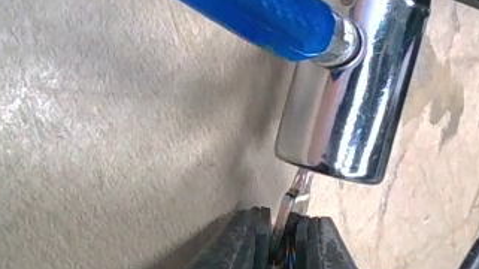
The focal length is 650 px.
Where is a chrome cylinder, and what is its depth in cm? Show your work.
Position in the image: (346, 97)
Edge pixels: (297, 64), (405, 93)
Size in pixels = sqrt((405 - 297)**2 + (93 - 64)**2) = 112 px
True size ~ 2.3 cm
Depth = focal length * true size / size in pixels = 650 * 2.3 / 112 = 13.3 cm
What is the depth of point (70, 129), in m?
0.119
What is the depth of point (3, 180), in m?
0.111
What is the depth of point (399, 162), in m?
0.203
